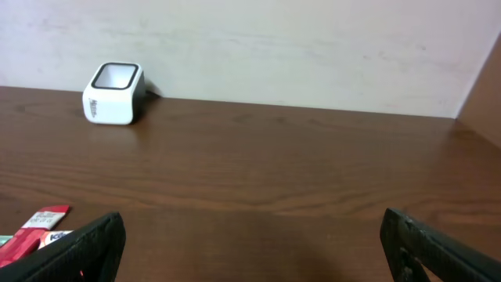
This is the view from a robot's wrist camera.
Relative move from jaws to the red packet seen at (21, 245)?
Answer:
22.3 centimeters left; 12.5 centimeters down; 10.8 centimeters forward
